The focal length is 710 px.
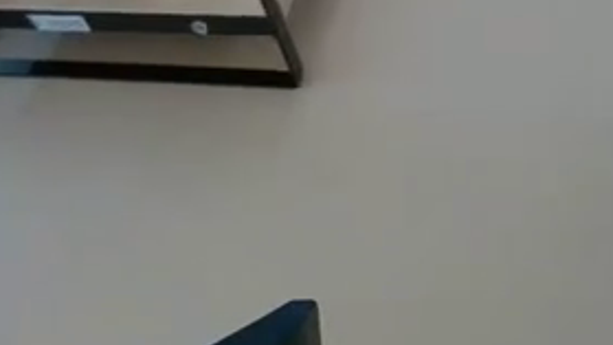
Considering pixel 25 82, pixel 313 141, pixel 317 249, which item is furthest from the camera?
pixel 25 82

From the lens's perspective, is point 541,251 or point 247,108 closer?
point 541,251

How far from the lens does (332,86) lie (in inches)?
13.70

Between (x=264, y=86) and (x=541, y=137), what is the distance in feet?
0.447

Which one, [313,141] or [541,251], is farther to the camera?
[313,141]

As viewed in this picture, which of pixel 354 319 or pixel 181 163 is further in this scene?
pixel 181 163

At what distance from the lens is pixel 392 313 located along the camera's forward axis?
0.902 ft

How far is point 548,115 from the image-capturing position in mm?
308

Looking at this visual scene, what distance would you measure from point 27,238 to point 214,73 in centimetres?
11.3

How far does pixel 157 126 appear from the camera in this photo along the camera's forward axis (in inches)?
14.23

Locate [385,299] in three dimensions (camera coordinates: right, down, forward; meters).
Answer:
(0.031, 0.050, 0.279)

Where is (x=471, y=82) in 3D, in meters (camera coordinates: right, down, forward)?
(0.077, -0.042, 0.329)

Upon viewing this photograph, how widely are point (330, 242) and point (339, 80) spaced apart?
89 mm

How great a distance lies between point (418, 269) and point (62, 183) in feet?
0.569

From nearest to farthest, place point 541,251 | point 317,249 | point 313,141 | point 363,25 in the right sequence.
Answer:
1. point 541,251
2. point 317,249
3. point 313,141
4. point 363,25

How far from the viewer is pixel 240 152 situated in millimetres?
340

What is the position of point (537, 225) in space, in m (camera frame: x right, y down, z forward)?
(0.094, 0.021, 0.279)

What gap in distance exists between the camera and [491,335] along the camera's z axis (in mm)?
258

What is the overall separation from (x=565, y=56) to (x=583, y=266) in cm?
11.2

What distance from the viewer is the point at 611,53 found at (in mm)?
318

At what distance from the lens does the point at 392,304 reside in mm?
277

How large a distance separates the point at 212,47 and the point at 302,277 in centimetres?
13.7

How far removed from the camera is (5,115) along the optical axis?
0.391 metres
